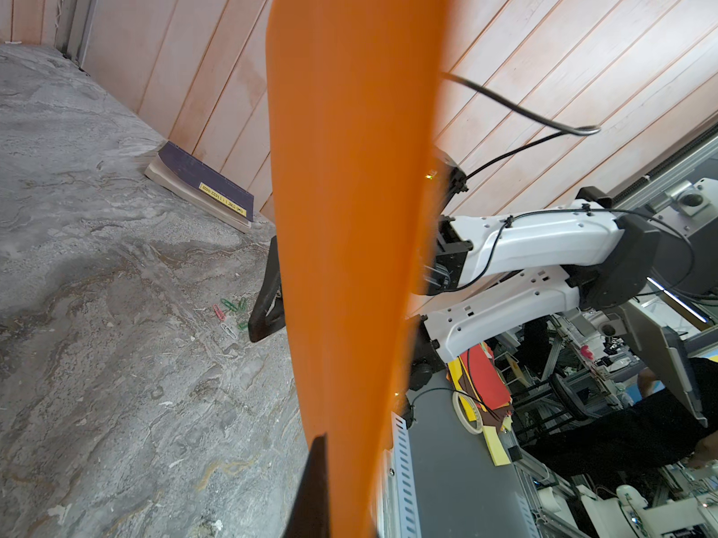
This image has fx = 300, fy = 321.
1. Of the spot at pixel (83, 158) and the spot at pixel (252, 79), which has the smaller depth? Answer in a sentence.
I'd say the spot at pixel (83, 158).
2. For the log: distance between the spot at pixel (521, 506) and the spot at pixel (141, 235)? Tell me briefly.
~84.4 cm
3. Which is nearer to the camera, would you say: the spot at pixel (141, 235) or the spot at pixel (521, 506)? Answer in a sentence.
The spot at pixel (141, 235) sits closer.
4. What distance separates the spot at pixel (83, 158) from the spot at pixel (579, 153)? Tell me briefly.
Around 86.7 cm, point to point.
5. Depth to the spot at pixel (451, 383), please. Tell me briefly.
75.5 cm.
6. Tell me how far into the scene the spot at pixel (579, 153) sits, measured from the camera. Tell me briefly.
65.6 cm, roughly.
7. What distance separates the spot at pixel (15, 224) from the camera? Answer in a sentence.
It's about 27.9 cm away.
